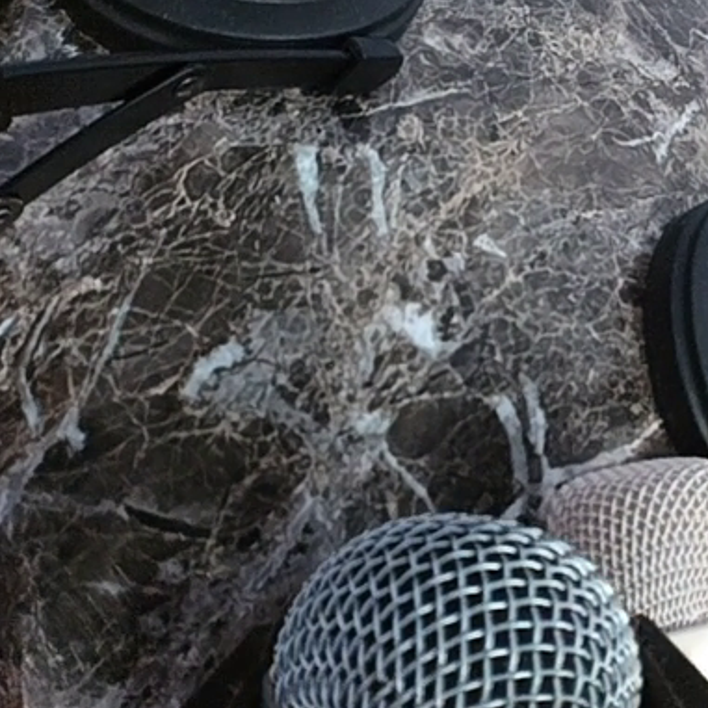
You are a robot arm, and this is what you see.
In this camera frame, the fingers aim at the sparkly microphone at pixel (456, 632) once they move up.
Seen from the camera, the sparkly microphone at pixel (456, 632) lies at a depth of 6.7 cm.
